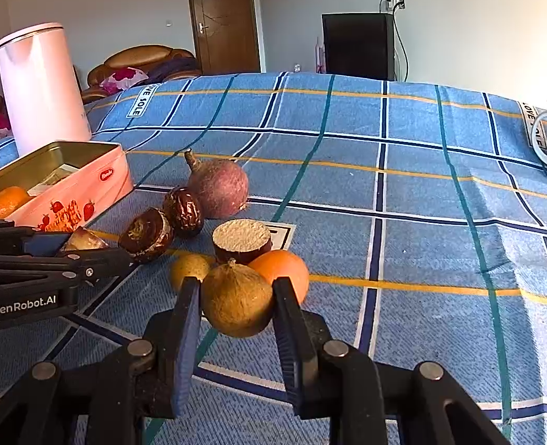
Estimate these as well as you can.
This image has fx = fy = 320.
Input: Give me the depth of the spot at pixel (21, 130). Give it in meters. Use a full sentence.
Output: The camera is separated from the spot at pixel (21, 130) by 0.375 metres.
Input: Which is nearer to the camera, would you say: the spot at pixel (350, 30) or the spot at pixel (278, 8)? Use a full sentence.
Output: Comparing how far the spot at pixel (350, 30) and the spot at pixel (278, 8) are from the camera, the nearer is the spot at pixel (350, 30).
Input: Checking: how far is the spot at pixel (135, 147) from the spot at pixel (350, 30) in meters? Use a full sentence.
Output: Taking depth into account, the spot at pixel (135, 147) and the spot at pixel (350, 30) are 1.734 metres apart.
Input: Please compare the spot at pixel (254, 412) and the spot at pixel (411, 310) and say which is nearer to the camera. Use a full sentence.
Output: Between the spot at pixel (411, 310) and the spot at pixel (254, 412), the nearer to the camera turns out to be the spot at pixel (254, 412).
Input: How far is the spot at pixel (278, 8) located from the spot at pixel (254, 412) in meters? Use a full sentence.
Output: The real-world distance between the spot at pixel (278, 8) and the spot at pixel (254, 412) is approximately 3.913 metres.
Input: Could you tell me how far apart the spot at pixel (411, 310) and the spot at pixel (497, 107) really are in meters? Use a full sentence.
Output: The 3D distance between the spot at pixel (411, 310) and the spot at pixel (497, 107) comes to 0.367 metres.
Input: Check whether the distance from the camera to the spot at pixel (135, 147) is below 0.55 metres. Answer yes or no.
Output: yes
